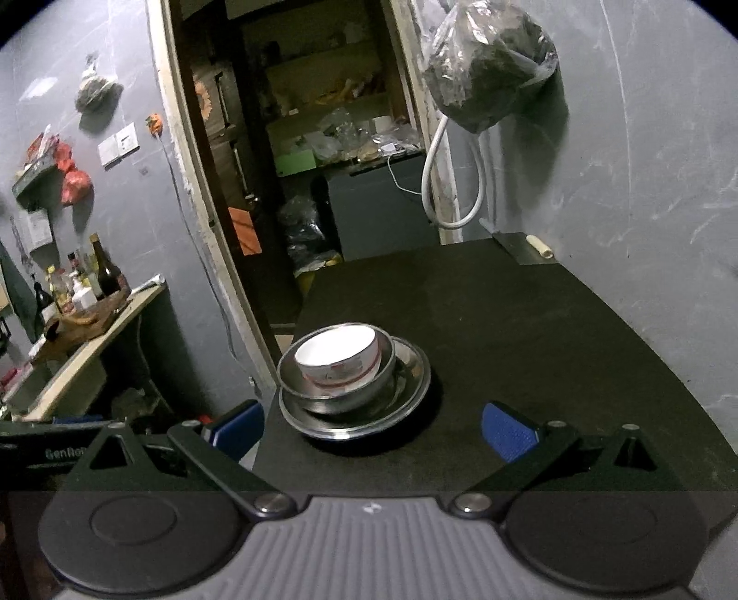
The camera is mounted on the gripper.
1. Estimate the camera's range to the pale handle seen at (x=542, y=247).
60.0 cm.
2. how about the wooden shelf seen at (x=93, y=332), is it farther than 50 cm from the camera
Yes.
3. depth of the dark bottle seen at (x=109, y=270)
92.6 cm.
4. Depth ordering question: the spot at pixel (x=497, y=247) in front of the spot at pixel (x=442, y=188) relative to the camera?
Yes.
5. Where along the depth axis is the spot at pixel (x=239, y=135), counting from the camera?
145.4 cm.
6. Of the spot at pixel (x=223, y=311) and the spot at pixel (x=421, y=49), which sits deeper in the scene?
The spot at pixel (x=223, y=311).
